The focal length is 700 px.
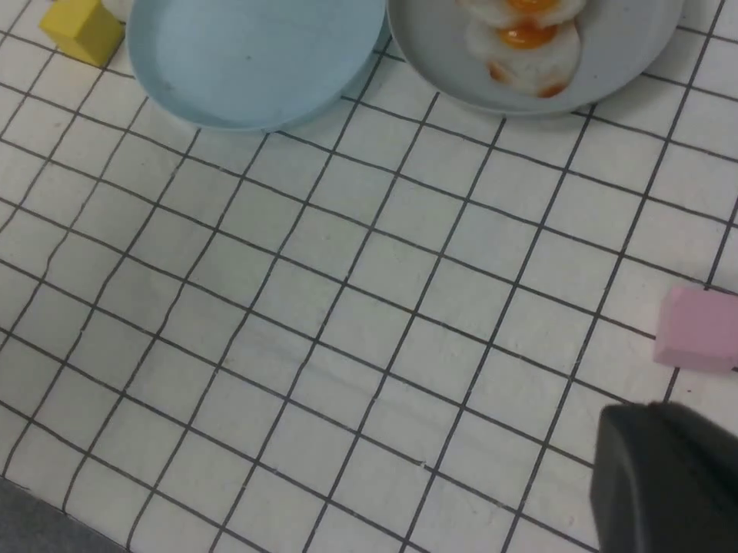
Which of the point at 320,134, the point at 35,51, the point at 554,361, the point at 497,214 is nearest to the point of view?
the point at 554,361

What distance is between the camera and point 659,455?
0.093m

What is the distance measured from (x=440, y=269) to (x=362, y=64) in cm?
14.8

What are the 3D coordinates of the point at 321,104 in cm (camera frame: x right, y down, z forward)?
(-3.1, -11.3, 46.0)

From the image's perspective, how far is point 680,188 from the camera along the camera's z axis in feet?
1.356

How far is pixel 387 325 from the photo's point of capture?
41.6 centimetres

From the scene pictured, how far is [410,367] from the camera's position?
15.93 inches

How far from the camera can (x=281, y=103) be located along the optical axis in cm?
47.9

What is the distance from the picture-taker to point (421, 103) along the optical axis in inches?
18.29

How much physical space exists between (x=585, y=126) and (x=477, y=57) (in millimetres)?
85

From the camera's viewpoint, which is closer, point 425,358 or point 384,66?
point 425,358

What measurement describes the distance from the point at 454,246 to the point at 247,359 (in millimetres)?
144

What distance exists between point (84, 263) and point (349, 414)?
0.210m

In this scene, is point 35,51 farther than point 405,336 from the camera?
Yes

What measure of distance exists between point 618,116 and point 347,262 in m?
0.191

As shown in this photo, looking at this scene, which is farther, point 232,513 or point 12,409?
point 12,409

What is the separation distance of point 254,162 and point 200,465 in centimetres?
20.0

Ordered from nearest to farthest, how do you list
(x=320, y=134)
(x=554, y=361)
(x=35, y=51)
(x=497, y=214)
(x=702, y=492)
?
(x=702, y=492) < (x=554, y=361) < (x=497, y=214) < (x=320, y=134) < (x=35, y=51)

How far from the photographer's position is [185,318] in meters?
0.440

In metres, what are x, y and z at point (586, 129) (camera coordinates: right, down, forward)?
(0.135, -0.092, 0.437)

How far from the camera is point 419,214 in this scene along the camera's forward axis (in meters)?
0.437

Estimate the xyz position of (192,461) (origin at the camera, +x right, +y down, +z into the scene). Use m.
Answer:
(-0.104, 0.109, 0.408)

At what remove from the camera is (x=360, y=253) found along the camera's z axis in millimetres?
435
